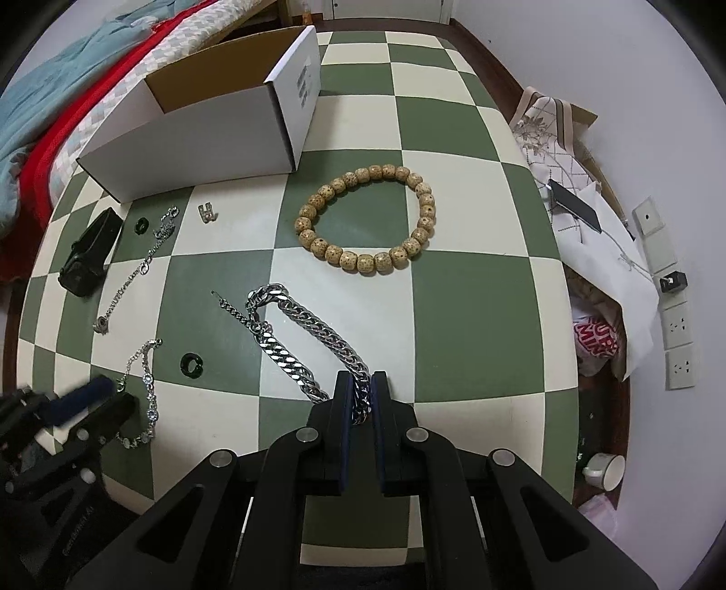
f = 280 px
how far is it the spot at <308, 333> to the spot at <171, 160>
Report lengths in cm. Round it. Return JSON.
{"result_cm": 15}
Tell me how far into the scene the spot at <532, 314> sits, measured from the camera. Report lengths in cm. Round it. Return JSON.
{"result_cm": 13}
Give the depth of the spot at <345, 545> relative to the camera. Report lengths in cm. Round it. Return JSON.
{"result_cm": 10}
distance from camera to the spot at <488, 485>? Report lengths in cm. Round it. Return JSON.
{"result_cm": 6}
